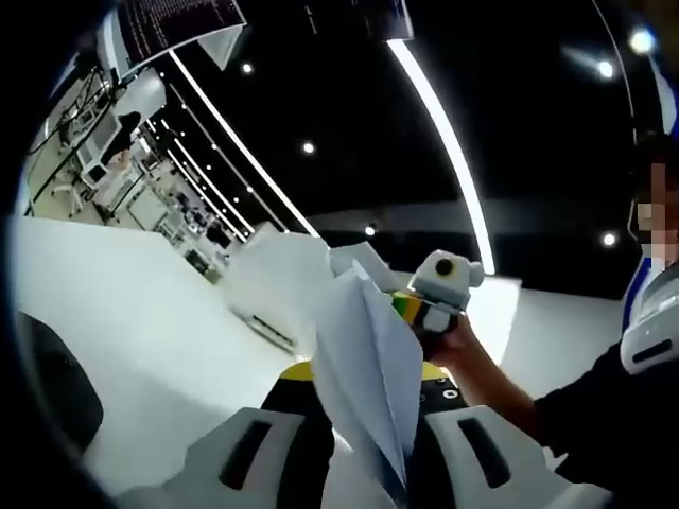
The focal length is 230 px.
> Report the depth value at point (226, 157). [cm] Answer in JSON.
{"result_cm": 447.7}
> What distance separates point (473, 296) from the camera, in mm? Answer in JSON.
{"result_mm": 2886}
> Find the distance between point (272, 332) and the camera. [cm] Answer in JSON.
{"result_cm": 82.2}
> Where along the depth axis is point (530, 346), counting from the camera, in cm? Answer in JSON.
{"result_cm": 191.2}
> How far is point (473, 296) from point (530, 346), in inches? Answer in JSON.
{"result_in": 45.7}
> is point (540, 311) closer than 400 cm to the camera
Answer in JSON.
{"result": true}
